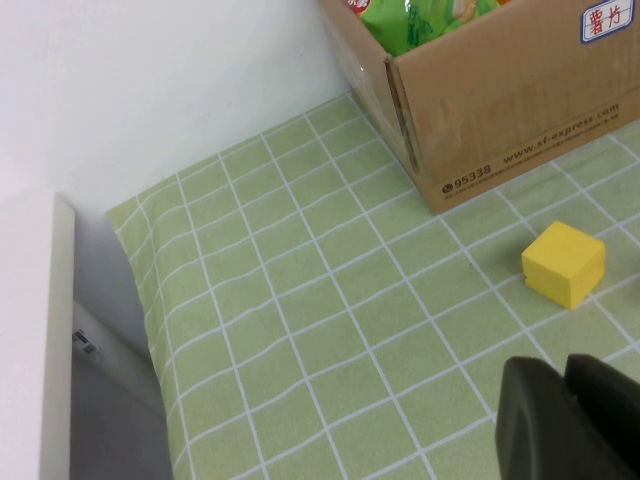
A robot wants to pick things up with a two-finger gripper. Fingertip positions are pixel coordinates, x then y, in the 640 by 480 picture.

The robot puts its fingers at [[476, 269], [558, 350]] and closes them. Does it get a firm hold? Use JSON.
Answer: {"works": false, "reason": "misses"}

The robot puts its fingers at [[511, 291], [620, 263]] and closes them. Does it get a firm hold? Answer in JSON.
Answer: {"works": true}

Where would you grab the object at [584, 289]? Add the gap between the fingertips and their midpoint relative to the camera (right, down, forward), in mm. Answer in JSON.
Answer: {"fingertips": [[521, 239], [611, 314]], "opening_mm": 82, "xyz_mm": [166, 17, 409]}

